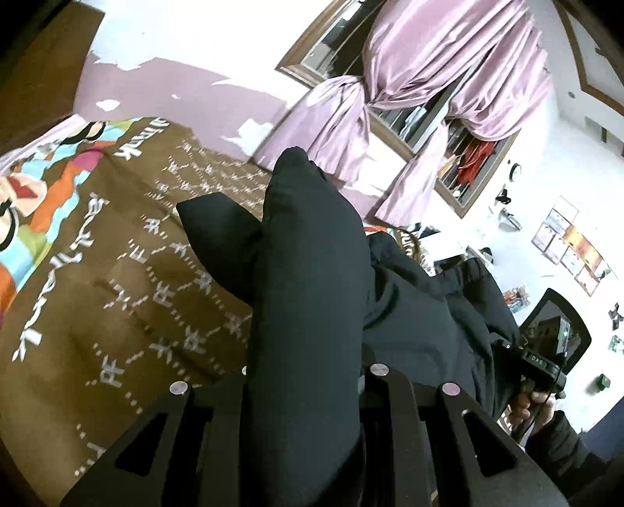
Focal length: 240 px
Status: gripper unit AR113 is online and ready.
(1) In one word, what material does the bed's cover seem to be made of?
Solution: Fabric
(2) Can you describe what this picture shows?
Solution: A gripper holds up a piece of black cloth in a bedroom with a brown patterned bedspread, tied-back curtains at a window, and a hand holding a similar device on the right.
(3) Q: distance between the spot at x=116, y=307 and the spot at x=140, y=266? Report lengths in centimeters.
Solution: 7.3 centimetres or so.
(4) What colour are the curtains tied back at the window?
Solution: Pinkish lilac
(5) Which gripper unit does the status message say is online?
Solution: The unit that is online is AR113.
